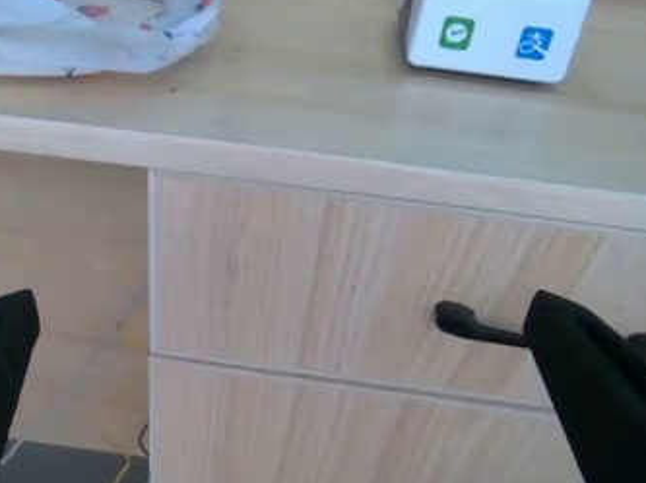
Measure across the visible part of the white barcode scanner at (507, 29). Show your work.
Physical size ≈ 9.6 cm
Endpoints: (404, 29), (581, 29)
Apparent size = 581 − 404 = 177 px
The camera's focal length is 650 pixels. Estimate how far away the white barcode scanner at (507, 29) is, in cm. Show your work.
Depth = focal length × physical size / apparent size = 650 × 9.6 / 177 = 35.3 cm
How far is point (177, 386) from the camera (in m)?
0.41
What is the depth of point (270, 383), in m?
0.39
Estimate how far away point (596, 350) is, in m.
0.11
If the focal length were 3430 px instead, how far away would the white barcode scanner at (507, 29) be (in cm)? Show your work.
Depth = focal length × physical size / apparent size = 3430 × 9.6 / 177 = 186.0 cm
